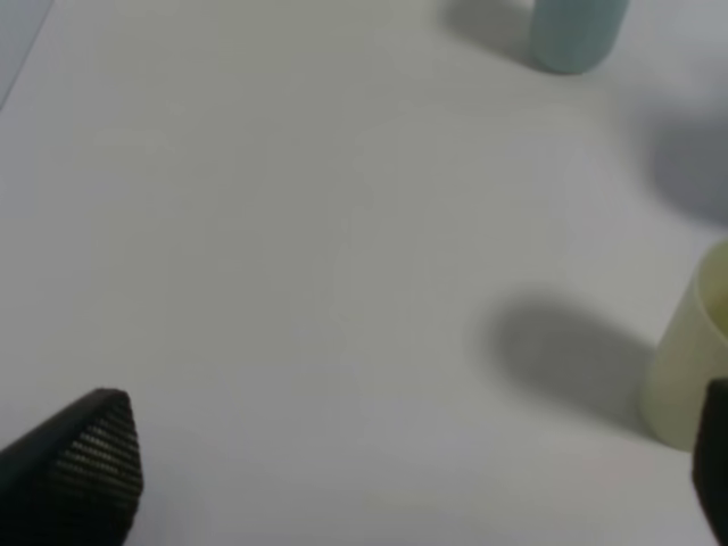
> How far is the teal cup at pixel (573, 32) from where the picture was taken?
456mm
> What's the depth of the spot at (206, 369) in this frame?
348mm
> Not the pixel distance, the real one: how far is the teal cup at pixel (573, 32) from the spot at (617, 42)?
74mm
